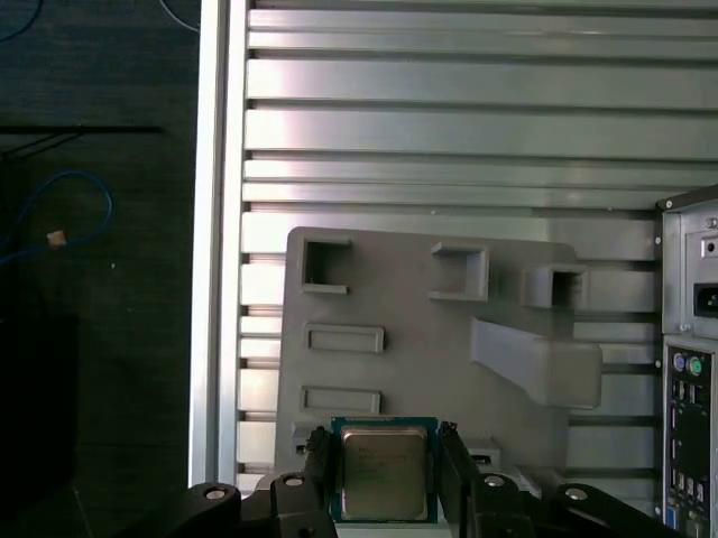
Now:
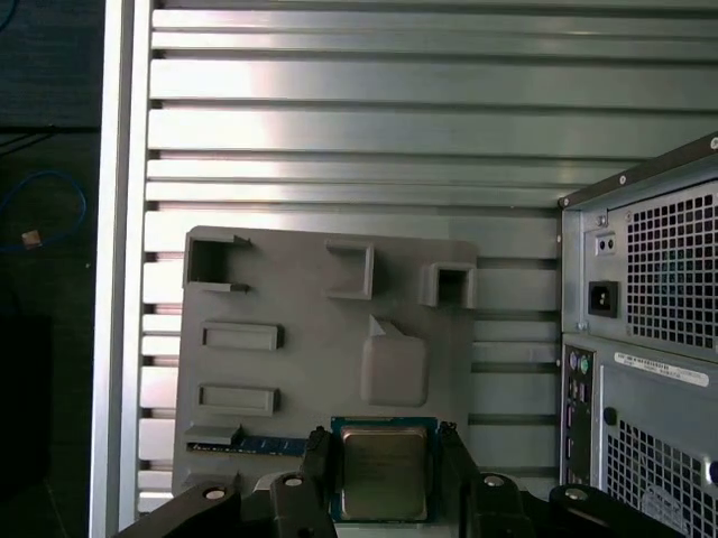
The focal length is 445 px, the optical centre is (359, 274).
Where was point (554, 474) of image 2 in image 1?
[654, 476]
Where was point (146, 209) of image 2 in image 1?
[243, 209]
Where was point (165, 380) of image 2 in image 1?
[264, 383]
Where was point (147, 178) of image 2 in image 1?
[244, 179]
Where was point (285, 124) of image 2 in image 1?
[382, 126]
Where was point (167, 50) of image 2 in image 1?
[262, 51]
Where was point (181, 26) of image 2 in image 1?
[277, 26]
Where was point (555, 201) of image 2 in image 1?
[653, 203]
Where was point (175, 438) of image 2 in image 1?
[276, 441]
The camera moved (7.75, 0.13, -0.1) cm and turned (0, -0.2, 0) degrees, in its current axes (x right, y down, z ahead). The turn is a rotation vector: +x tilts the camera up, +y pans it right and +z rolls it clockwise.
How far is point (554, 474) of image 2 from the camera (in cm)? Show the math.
Match in image 1: (654, 476)
Lens distortion: small
Corrected for the turn = (654, 476) rotated by (0, 0.2, 0) degrees = (656, 476)
Parallax in x = 656 − 554 = 102 px
Pixels from centre = 656 − 359 = 297 px
Depth = (focal length × move right − pixels from centre × move ahead) ÷ parallax = (445 × 7.75 − 297 × (-0.1)) ÷ 102 = (3448.75 − (-29.7)) ÷ 102 = 3478.45 ÷ 102 = 34.1 cm
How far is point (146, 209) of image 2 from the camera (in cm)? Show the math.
Match in image 1: (243, 209)
Lens distortion: small
Corrected for the turn = (243, 209) rotated by (0, 0.2, 0) degrees = (245, 209)
Parallax in x = 245 − 146 = 99 px
Pixels from centre = 245 − 359 = -114 px
Depth = (focal length × move right − pixels from centre × move ahead) ÷ parallax = (445 × 7.75 − (-114) × (-0.1)) ÷ 99 = (3448.75 − 11.4) ÷ 99 = 3437.35 ÷ 99 = 34.7 cm
